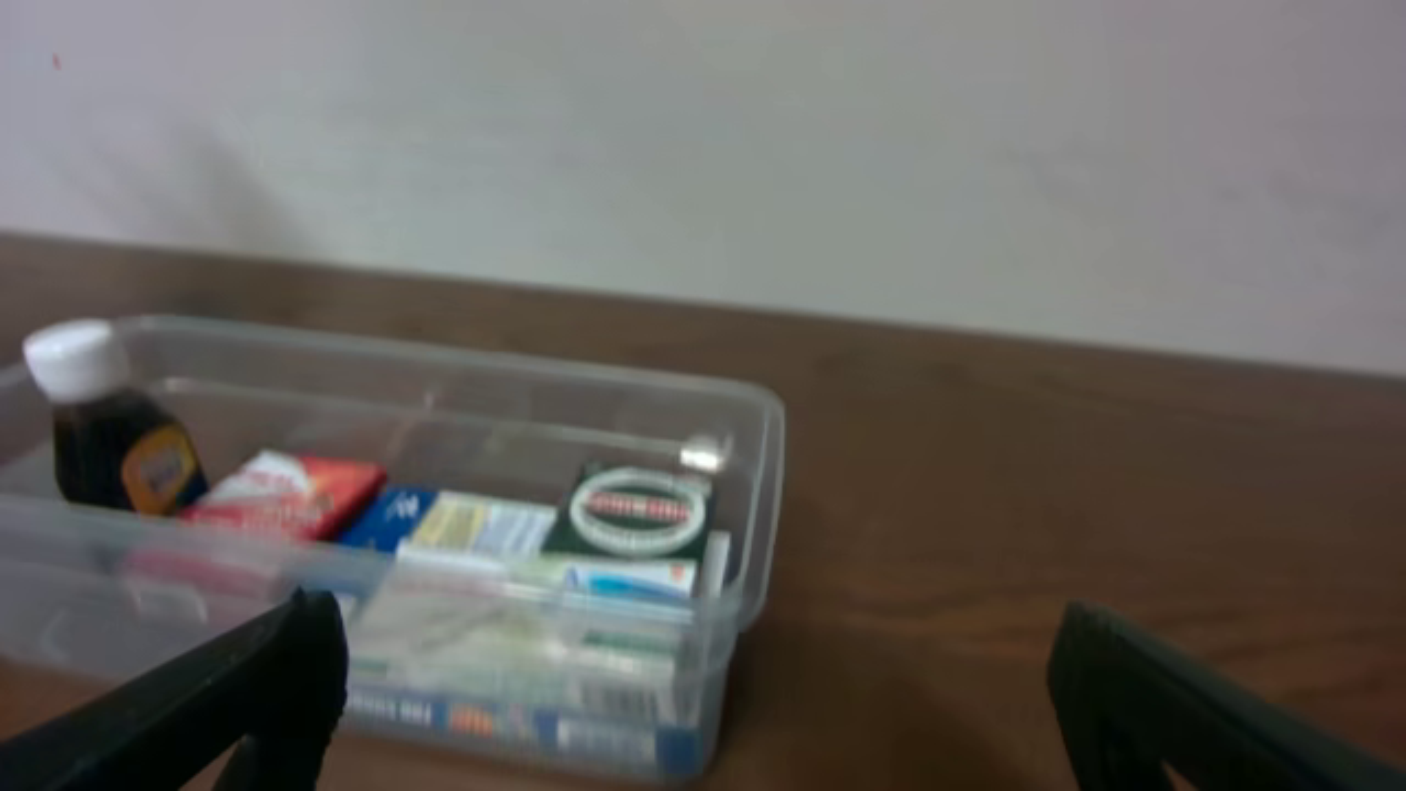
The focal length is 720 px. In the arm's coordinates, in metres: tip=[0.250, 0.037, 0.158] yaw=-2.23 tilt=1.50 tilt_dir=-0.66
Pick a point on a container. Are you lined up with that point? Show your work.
Container: at (475, 420)
Going straight down, the gripper lands: below the picture
Error right in the picture ~ -0.108 m
Error up in the picture ~ 0.228 m
Picture right, in the arm's axes = (cos(yaw), sin(yaw)) = (cos(-2.23), sin(-2.23)) = (-0.612, -0.790)
Picture up, in the arm's axes = (-sin(yaw), cos(yaw)) = (0.790, -0.612)
Move = error right * picture right + error up * picture up = -0.108 * (-0.612, -0.790) + 0.228 * (0.790, -0.612) = (0.246, -0.054) m
Goal = tip + move = (0.250, 0.037) + (0.246, -0.054) = (0.496, -0.017) m
Distance to move = sqrt(0.246**2 + (-0.054)**2) = 0.252 m
Lined up (within 0.02 m)? 0.252 >= 0.02, so no
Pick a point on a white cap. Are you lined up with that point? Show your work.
White cap: at (75, 359)
Going straight down, the gripper lands: below the picture
Error right in the picture ~ -0.252 m
Error up in the picture ~ 0.190 m
Picture right, in the arm's axes = (cos(yaw), sin(yaw)) = (cos(-2.23), sin(-2.23)) = (-0.612, -0.790)
Picture up, in the arm's axes = (-sin(yaw), cos(yaw)) = (0.790, -0.612)
Move = error right * picture right + error up * picture up = -0.252 * (-0.612, -0.790) + 0.190 * (0.790, -0.612) = (0.304, 0.083) m
Goal = tip + move = (0.250, 0.037) + (0.304, 0.083) = (0.554, 0.120) m
Distance to move = sqrt(0.304**2 + 0.083**2) = 0.315 m
Lined up (within 0.02 m)? 0.315 >= 0.02, so no
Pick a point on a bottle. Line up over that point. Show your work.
Bottle: at (124, 451)
Going straight down, the gripper lands: below the picture
Error right in the picture ~ -0.248 m
Error up in the picture ~ 0.188 m
Picture right, in the arm's axes = (cos(yaw), sin(yaw)) = (cos(-2.23), sin(-2.23)) = (-0.612, -0.790)
Picture up, in the arm's axes = (-sin(yaw), cos(yaw)) = (0.790, -0.612)
Move = error right * picture right + error up * picture up = -0.248 * (-0.612, -0.790) + 0.188 * (0.790, -0.612) = (0.300, 0.081) m
Goal = tip + move = (0.250, 0.037) + (0.300, 0.081) = (0.550, 0.118) m
Distance to move = sqrt(0.300**2 + 0.081**2) = 0.311 m
Lined up before the move (within 0.02 m)? 0.311 >= 0.02, so no
